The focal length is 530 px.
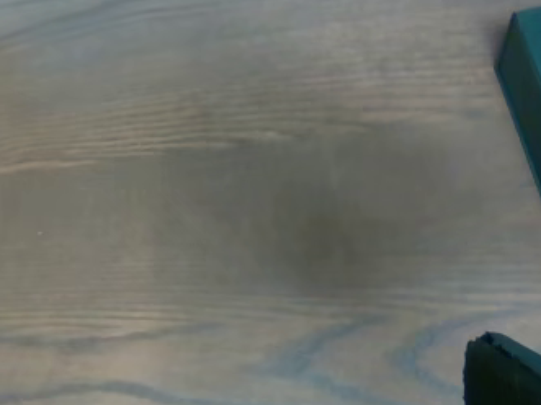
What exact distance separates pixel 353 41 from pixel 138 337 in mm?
376

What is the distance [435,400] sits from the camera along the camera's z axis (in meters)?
0.434

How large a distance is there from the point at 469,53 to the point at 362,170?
0.167m

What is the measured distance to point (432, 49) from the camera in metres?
0.556

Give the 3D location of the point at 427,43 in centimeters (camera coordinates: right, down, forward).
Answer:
(16.0, -16.5, 56.0)

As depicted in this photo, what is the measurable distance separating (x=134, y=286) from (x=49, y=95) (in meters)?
0.278

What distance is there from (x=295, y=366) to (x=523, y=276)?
0.200 m

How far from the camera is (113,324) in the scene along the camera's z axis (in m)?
0.496

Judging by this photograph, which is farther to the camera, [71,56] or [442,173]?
[71,56]

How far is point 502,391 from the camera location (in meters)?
0.090

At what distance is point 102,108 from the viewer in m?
0.599

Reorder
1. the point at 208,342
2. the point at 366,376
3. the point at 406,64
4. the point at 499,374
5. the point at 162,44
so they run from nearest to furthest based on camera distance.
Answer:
the point at 499,374 < the point at 366,376 < the point at 208,342 < the point at 406,64 < the point at 162,44

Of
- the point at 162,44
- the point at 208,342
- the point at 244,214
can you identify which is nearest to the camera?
the point at 208,342

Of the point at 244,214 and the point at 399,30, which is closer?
the point at 244,214

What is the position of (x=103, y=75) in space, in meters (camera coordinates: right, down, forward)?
(-0.202, -0.153, 0.617)

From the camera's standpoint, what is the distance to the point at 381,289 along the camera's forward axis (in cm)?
47.2

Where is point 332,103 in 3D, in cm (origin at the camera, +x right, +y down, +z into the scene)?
(6.2, -10.2, 55.1)

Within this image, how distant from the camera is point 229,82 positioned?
58.3cm

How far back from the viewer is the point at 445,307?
1.505 ft

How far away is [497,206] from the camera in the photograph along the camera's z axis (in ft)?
1.588

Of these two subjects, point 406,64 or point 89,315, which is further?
point 406,64

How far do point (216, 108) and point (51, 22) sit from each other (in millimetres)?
290

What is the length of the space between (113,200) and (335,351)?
0.269 meters
